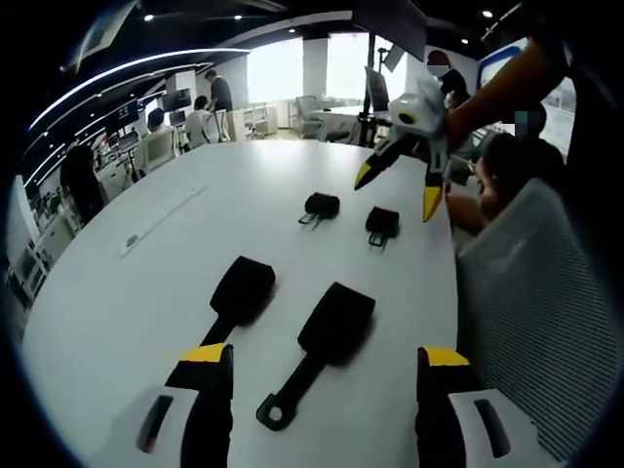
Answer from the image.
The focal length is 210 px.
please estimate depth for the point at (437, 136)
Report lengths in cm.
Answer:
approx. 23.0 cm
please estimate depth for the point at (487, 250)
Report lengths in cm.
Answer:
approx. 22.9 cm
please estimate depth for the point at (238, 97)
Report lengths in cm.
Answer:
approx. 363.8 cm
